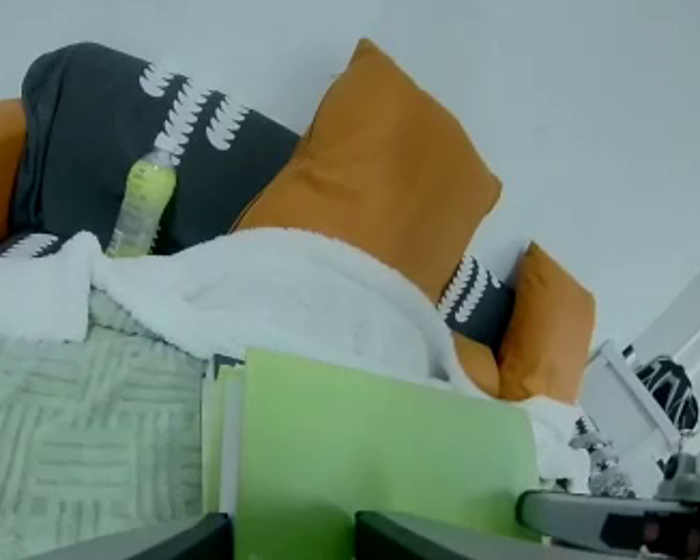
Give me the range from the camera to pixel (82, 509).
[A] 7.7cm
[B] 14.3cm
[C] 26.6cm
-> B
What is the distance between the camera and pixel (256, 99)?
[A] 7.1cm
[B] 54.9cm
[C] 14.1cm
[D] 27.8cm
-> B
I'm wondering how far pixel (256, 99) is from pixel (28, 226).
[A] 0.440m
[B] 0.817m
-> A
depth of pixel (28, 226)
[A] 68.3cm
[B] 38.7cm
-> B
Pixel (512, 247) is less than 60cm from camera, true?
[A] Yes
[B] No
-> B
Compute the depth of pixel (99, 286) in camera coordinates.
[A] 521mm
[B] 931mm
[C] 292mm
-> C
